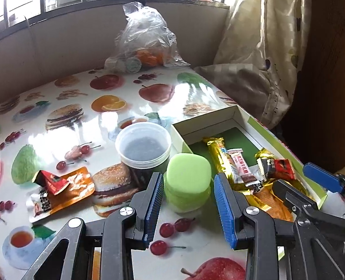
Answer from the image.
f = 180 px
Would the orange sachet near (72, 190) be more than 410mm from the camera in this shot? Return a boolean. False
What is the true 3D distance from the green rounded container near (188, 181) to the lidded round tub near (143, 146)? About 71mm
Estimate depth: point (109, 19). About 436mm
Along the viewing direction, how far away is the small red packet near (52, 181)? About 197mm
